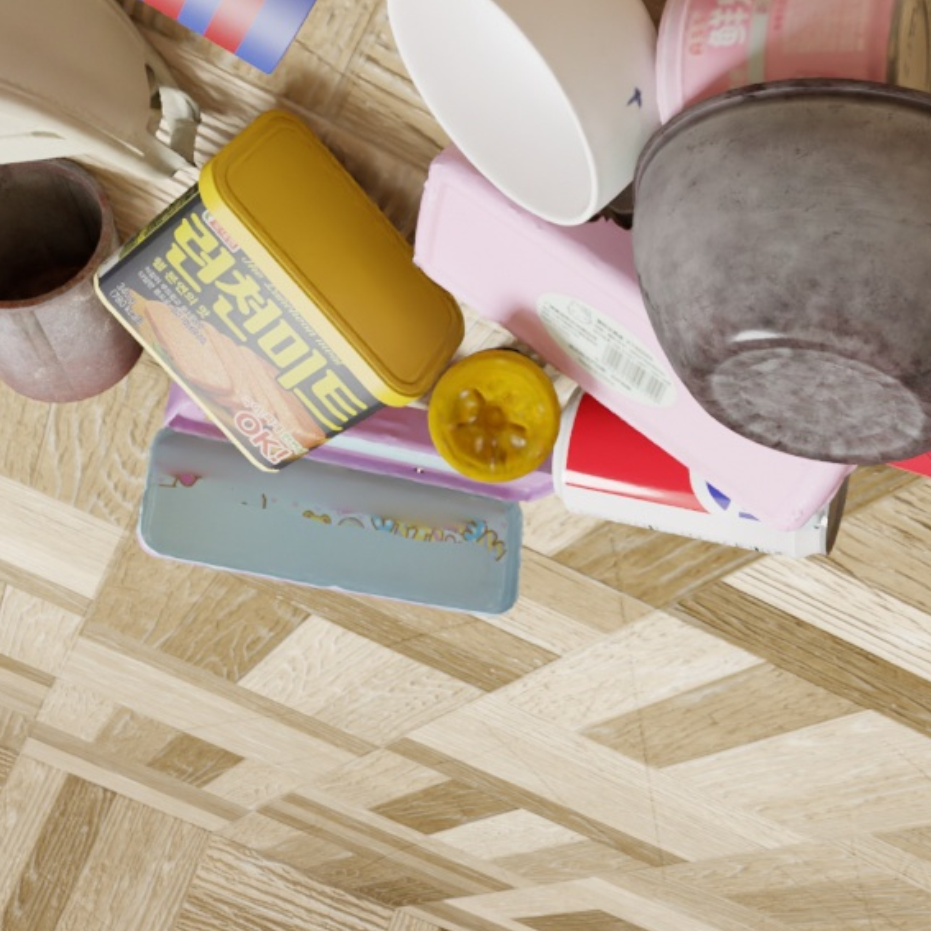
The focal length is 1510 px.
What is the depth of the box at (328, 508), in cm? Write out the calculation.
Endpoints: (146, 484), (520, 555)
Real span ≈ 19.9 cm
Span in the image = √((520 − 146)² + (555 − 484)²) = 381 px
Distance = focal length × real span / span in the image = 1510 × 19.9 / 381 = 78.9 cm
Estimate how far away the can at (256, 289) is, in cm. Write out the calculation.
Endpoints: (202, 166), (419, 399)
Real span ≈ 14.1 cm
Span in the image = √((419 − 202)² + (399 − 166)²) = 318 px
Distance = focal length × real span / span in the image = 1510 × 14.1 / 318 = 67.0 cm
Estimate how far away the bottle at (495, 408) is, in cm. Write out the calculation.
Endpoints: (494, 348), (494, 484)
Real span ≈ 6.1 cm
Span in the image = 484 − 348 = 136 px
Distance = focal length × real span / span in the image = 1510 × 6.1 / 136 = 67.7 cm
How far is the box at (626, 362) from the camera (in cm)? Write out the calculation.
Endpoints: (425, 181), (840, 484)
Real span ≈ 21.1 cm
Span in the image = √((840 − 425)² + (484 − 181)²) = 514 px
Distance = focal length × real span / span in the image = 1510 × 21.1 / 514 = 62.0 cm
